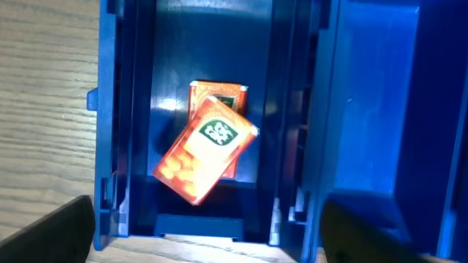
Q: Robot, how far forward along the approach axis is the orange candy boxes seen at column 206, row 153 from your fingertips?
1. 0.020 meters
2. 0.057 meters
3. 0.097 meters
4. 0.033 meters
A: 2
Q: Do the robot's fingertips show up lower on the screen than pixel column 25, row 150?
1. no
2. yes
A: 2
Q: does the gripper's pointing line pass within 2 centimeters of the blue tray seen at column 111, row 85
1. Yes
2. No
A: 2
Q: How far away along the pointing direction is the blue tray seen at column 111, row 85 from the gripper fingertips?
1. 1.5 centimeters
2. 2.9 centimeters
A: 2
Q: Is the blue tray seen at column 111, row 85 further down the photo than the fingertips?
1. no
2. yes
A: 1
